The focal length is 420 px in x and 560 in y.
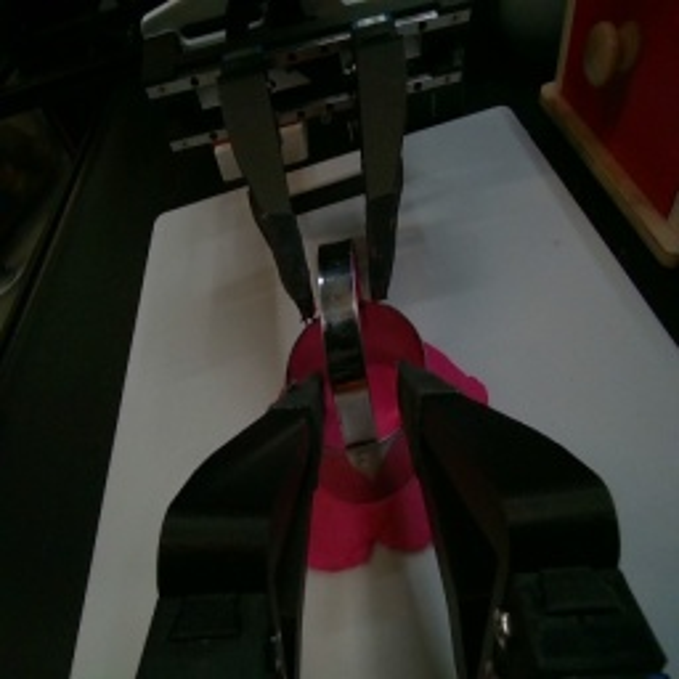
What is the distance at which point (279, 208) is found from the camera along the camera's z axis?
0.184 meters

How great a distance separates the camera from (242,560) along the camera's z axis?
70 millimetres

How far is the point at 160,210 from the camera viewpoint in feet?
1.117

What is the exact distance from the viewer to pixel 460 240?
250 mm

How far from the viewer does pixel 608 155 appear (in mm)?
235

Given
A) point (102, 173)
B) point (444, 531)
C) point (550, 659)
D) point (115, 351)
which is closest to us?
point (550, 659)

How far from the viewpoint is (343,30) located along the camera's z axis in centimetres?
18.2

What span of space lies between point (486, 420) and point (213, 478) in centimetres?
6.2

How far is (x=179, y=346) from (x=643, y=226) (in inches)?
10.18

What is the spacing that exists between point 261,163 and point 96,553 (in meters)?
0.153

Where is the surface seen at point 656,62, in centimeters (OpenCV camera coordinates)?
(15.0, -9.7, 19.3)

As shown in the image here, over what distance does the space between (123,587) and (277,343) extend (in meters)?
0.114

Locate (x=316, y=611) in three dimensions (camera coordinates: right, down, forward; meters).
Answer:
(-0.008, 0.078, 0.158)

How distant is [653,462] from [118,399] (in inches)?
10.33

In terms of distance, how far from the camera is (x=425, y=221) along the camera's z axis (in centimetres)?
26.5

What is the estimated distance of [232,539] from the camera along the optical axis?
0.071 meters

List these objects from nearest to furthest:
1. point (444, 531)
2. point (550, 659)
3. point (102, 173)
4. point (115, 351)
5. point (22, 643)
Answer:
point (550, 659), point (444, 531), point (22, 643), point (115, 351), point (102, 173)

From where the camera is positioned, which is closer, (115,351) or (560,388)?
(560,388)

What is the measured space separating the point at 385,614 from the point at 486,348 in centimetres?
10.6

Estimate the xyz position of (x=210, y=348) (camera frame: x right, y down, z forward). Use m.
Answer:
(-0.074, 0.004, 0.244)

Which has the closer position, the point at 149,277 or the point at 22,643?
the point at 22,643

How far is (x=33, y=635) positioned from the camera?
17.5 centimetres

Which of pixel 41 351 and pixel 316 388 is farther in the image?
pixel 41 351
